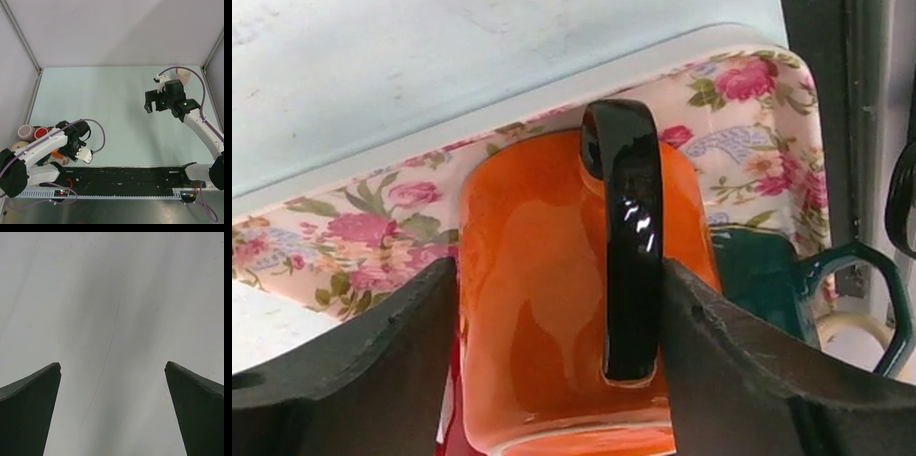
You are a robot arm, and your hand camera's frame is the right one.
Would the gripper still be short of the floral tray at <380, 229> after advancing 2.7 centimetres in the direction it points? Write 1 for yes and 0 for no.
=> 1
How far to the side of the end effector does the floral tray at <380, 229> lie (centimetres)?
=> left by 7.0 centimetres
